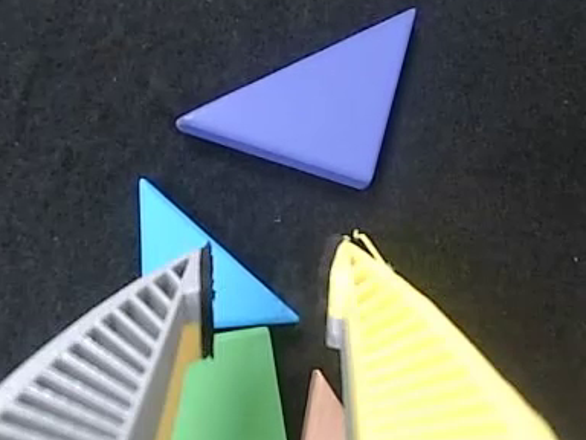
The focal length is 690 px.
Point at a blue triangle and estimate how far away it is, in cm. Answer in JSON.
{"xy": [247, 303], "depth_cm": 15.1}
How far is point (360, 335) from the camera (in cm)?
11.4
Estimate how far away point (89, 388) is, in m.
0.092
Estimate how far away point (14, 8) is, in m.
0.173
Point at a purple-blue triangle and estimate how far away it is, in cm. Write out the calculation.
Pixel: (312, 118)
Opposite edges: (293, 63), (350, 186)
Apparent span = √((350 - 293)² + (186 - 63)²) = 136 px
Physical span ≈ 3.3 cm
Depth = focal length × physical span / apparent span = 690 × 3.3 / 136 = 16.7 cm
